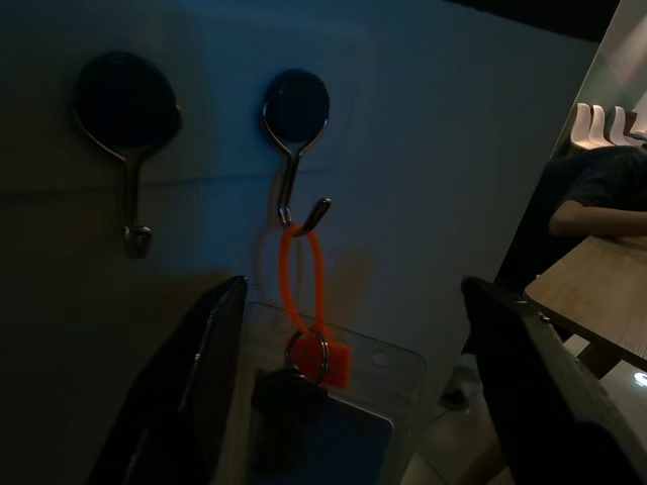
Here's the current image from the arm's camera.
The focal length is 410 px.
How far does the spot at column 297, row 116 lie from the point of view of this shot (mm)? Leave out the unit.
110
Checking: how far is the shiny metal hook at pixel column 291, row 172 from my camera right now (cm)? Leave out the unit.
12.1
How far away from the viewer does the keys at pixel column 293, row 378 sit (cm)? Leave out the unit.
12.1
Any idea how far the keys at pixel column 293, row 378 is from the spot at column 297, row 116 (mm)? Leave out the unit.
76
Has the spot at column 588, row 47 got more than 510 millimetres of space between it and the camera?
no
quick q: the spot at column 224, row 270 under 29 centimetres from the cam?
yes
